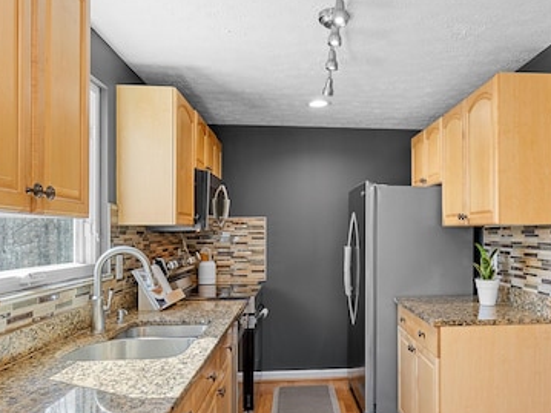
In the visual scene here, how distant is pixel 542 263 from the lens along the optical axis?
106 inches

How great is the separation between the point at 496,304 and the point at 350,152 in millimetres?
2166

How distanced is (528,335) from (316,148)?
8.98 feet

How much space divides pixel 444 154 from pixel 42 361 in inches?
102

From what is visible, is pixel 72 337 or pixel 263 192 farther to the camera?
pixel 263 192

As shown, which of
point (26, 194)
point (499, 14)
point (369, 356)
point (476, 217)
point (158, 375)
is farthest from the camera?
point (369, 356)

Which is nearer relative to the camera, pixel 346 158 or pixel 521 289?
pixel 521 289

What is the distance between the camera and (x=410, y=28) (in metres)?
2.44

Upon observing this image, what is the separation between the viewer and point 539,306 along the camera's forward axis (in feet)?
8.90

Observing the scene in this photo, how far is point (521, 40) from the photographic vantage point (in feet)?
8.34

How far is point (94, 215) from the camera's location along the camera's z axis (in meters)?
2.81

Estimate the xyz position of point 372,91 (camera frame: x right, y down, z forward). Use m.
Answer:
(0.67, -0.79, 3.58)

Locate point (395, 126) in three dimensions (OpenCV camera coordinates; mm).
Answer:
(1095, -725, 4724)

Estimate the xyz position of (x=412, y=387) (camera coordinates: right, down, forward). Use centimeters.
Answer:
(84, 111, 312)

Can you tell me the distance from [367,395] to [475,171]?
1.73 meters

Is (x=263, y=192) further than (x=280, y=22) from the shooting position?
Yes

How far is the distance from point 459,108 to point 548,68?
60 centimetres

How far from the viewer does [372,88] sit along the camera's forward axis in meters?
3.50

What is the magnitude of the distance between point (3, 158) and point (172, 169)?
173 centimetres

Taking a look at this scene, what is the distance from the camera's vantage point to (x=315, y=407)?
13.0 feet

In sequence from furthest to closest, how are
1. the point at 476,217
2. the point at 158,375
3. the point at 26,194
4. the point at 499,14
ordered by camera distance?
the point at 476,217 > the point at 499,14 > the point at 158,375 > the point at 26,194

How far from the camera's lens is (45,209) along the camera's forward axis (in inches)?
57.7

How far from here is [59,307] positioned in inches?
89.9
